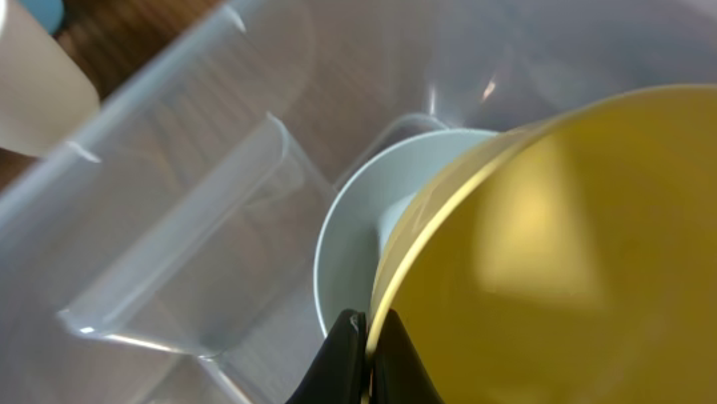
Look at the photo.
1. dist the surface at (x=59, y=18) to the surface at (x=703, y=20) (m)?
0.416 m
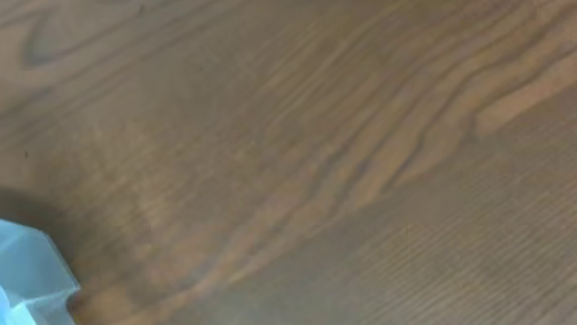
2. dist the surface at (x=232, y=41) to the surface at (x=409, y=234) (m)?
0.208 m
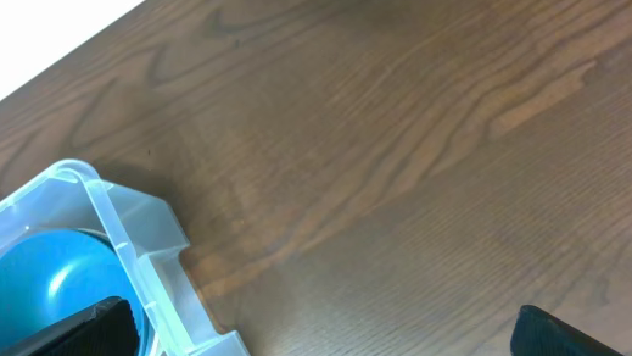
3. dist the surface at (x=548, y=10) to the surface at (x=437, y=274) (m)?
0.282 m
